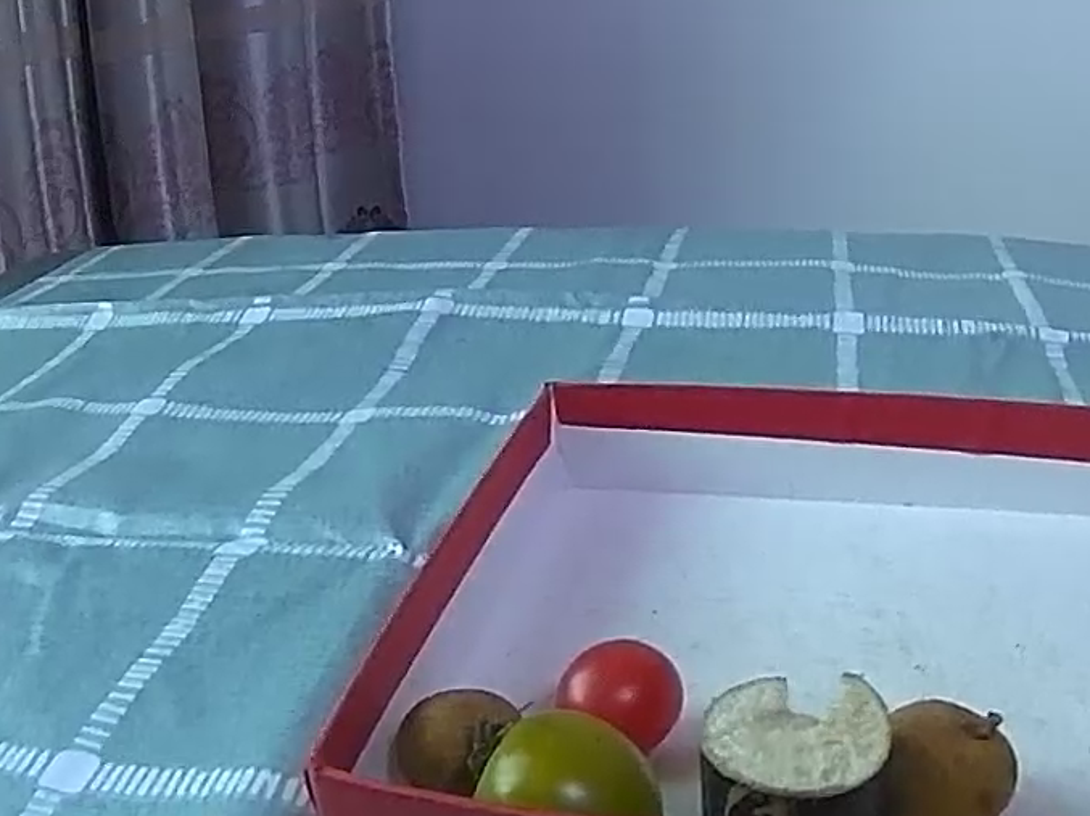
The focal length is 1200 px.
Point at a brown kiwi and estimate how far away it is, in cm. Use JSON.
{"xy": [953, 768], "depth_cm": 22.2}
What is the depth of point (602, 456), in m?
0.37
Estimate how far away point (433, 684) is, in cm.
26.8
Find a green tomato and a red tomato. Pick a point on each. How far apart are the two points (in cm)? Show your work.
Green tomato: pixel (561, 762), depth ≈ 21.3 cm
Red tomato: pixel (623, 681), depth ≈ 25.0 cm
Offset across the image ≈ 1.5 cm
Depth offset = 25.0 − 21.3 = 3.7 cm
Straight-line distance = √(offset across the image² + depth offset²) = √(1.5² + 3.7²) = 4.0 cm
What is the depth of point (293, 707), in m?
0.28
